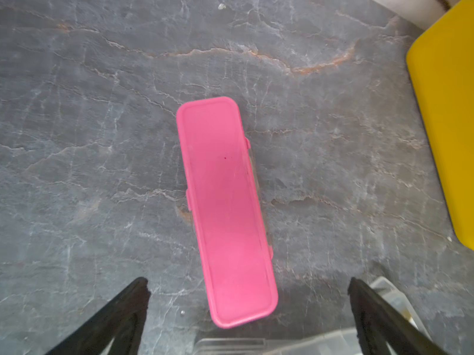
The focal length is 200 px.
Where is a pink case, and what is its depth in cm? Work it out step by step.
Pixel: (223, 201)
Edge pixels: (193, 218), (259, 205)
Apparent size = √((259 - 193)² + (218 - 205)²) = 67 px
Physical size ≈ 4.8 cm
Distance from the camera = focal length · physical size / apparent size = 200 · 4.8 / 67 = 14.3 cm
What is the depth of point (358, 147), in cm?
18.3
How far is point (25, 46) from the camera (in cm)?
15.6
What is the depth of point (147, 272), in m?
0.148
